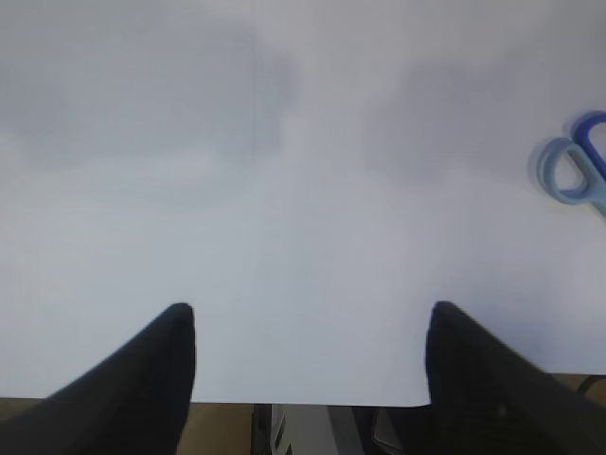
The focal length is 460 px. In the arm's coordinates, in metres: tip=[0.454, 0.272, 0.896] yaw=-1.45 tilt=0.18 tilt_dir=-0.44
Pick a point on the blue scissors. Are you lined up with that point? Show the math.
Blue scissors: pixel (579, 149)
Spot straight below the gripper: (286, 220)
Gap right in the picture ≈ 0.152 m
Gap up in the picture ≈ 0.038 m
Picture right, in the arm's axes = (cos(yaw), sin(yaw)) = (cos(-1.45), sin(-1.45)) = (0.121, -0.993)
Picture up, in the arm's axes = (-sin(yaw), cos(yaw)) = (0.993, 0.121)
Move = gap right * picture right + gap up * picture up = 0.152 * (0.121, -0.993) + 0.038 * (0.993, 0.121) = (0.056, -0.146) m
New position = tip + move = (0.454, 0.272) + (0.056, -0.146) = (0.510, 0.126) m
Length of the move = sqrt(0.056^2 + (-0.146)^2) = 0.156 m
Lined up (within 0.02 m)? 0.156 >= 0.02, so no
